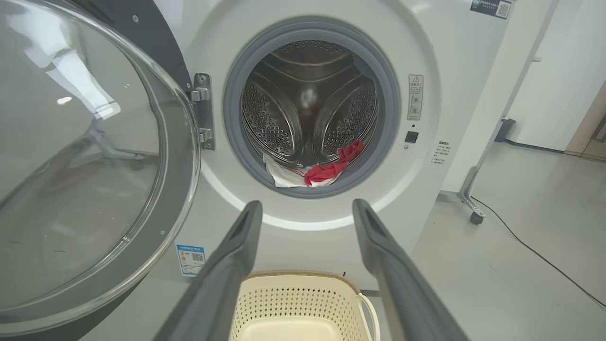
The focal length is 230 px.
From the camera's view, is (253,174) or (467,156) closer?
(253,174)

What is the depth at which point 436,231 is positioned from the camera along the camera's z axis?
0.977 m

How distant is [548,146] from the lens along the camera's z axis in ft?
8.016

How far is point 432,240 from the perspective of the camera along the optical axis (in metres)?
0.932

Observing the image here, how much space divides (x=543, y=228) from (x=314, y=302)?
127.9cm

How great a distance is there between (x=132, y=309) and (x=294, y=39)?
0.623m

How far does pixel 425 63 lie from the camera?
1.218 feet

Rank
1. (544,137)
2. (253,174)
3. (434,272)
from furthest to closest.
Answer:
(544,137), (434,272), (253,174)

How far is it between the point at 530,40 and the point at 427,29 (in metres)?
0.797

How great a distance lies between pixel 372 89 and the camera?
1.331ft

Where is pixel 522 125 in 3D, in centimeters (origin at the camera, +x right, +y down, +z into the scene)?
(231.6, -59.0, 237.1)

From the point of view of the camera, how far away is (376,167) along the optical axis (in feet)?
1.512

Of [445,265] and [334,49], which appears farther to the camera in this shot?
[445,265]

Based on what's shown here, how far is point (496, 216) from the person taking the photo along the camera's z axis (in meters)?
1.107

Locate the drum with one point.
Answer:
[307, 109]

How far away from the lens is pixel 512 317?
65.9cm

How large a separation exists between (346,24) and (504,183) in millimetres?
1703

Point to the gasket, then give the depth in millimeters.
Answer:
[236,138], 427 millimeters

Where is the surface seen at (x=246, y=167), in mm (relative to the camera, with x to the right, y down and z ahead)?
(-116, -27, 470)
